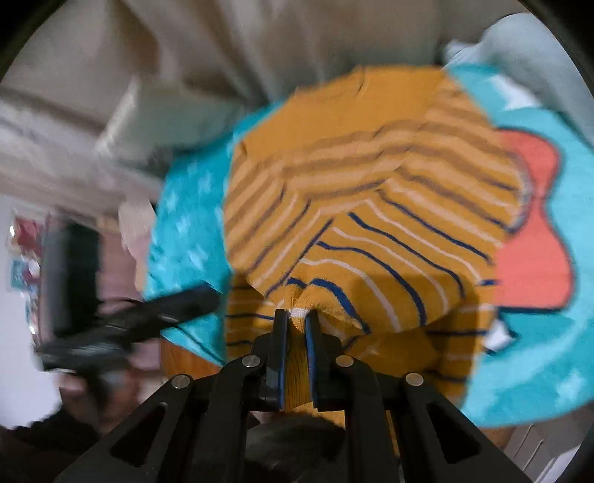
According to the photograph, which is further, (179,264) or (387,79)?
(179,264)

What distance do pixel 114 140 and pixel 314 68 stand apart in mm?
416

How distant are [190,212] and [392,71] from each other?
471 millimetres

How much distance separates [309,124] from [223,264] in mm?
261

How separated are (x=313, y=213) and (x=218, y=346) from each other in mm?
251

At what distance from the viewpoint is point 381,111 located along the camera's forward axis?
22.1 cm

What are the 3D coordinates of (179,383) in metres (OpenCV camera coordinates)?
(-0.040, 0.045, 0.063)

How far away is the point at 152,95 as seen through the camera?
0.239m

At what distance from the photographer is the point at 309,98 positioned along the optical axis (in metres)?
0.315

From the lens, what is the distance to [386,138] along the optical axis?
0.210 m

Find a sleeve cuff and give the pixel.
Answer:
(297, 367)

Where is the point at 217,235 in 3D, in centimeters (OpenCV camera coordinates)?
(-13.5, -3.6, 38.8)

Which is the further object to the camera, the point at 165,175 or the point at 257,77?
the point at 165,175

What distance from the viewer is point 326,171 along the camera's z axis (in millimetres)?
239

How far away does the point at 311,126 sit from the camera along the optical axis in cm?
29.8

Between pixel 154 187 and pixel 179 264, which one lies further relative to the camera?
pixel 154 187

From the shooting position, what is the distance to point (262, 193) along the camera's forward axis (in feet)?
0.911

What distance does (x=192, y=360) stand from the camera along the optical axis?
4.958ft
